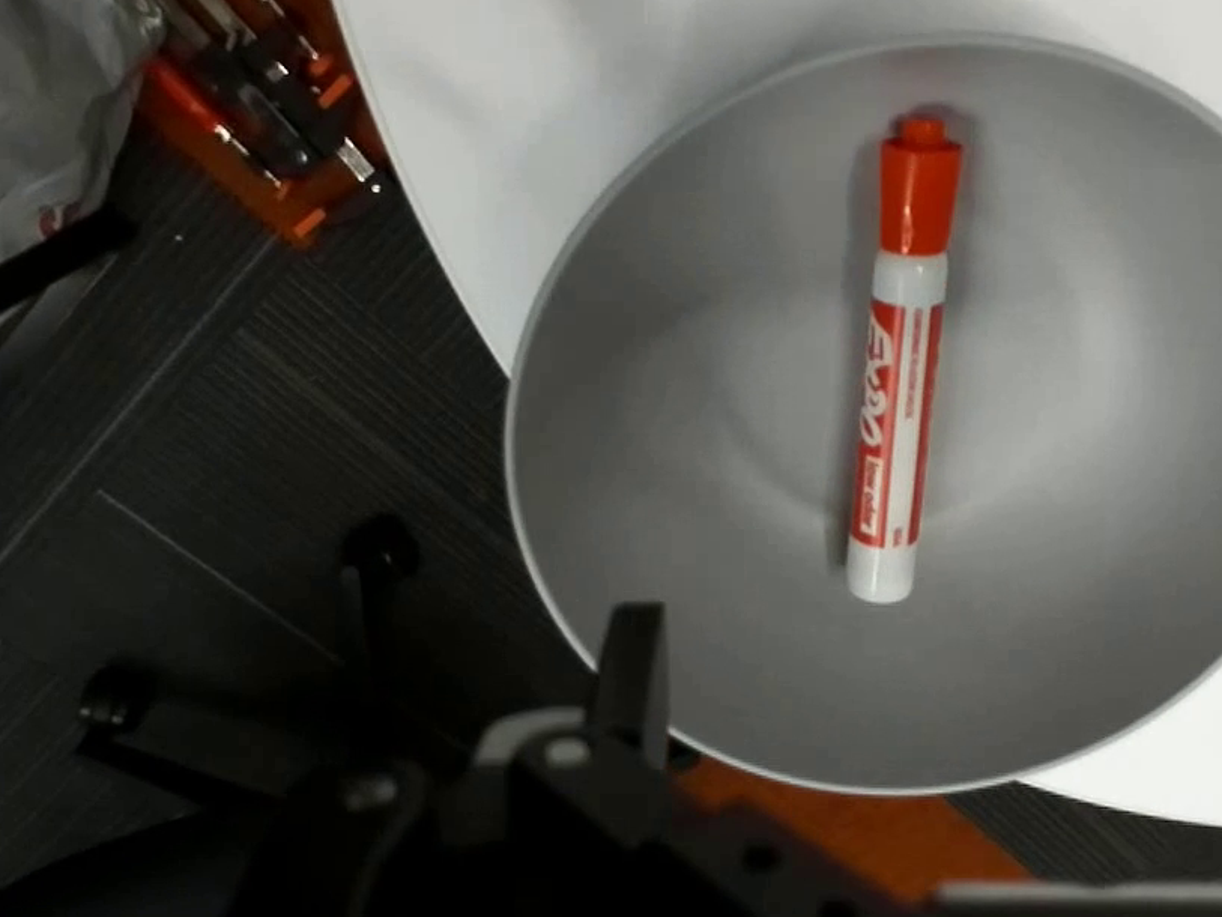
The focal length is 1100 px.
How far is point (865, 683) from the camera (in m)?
0.29
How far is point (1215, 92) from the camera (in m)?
0.25
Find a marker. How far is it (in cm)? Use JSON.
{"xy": [899, 397], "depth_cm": 26.6}
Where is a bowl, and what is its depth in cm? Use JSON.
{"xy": [1105, 457], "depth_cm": 28.6}
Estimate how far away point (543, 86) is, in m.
0.25
